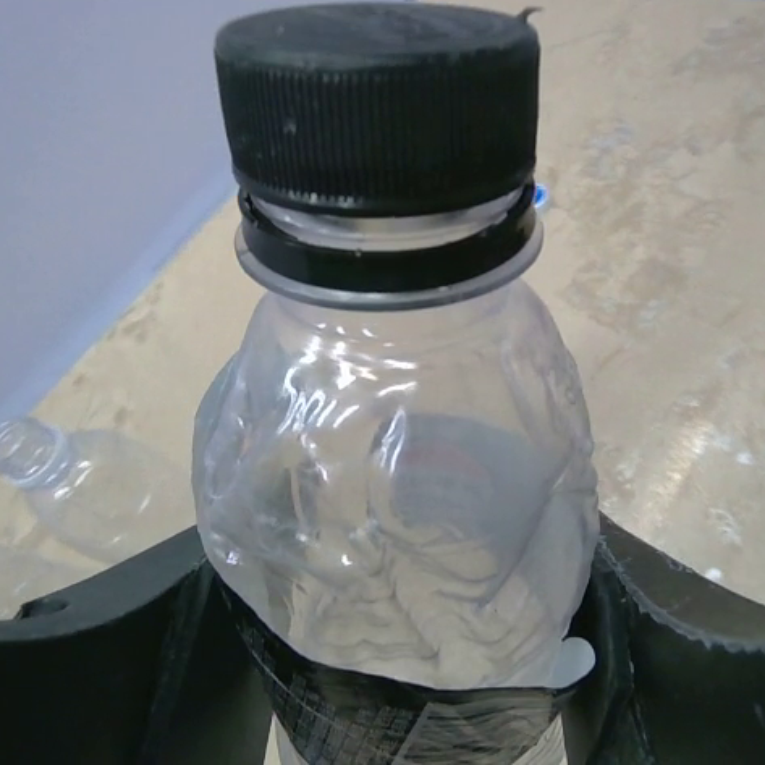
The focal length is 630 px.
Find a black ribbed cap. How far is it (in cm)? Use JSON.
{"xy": [369, 109], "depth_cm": 5.1}
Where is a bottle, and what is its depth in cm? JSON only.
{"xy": [99, 489], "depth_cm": 30.9}
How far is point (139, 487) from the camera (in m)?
0.325
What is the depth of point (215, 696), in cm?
9.0
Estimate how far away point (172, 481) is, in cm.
34.9
